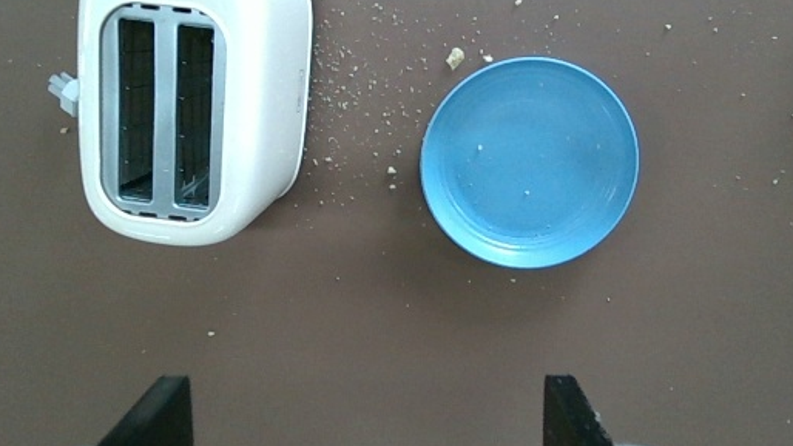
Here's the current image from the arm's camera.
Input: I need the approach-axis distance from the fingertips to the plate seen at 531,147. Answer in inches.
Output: The plate seen at 531,147 is 15.8 inches ahead.
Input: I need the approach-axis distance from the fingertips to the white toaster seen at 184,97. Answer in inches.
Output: The white toaster seen at 184,97 is 10.2 inches ahead.
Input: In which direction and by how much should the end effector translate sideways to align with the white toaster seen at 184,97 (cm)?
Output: Best guess: 14.6 centimeters left.
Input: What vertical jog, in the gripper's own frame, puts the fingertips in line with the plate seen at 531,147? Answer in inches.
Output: You'd move 1.6 inches up.
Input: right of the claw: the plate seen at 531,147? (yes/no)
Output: Yes
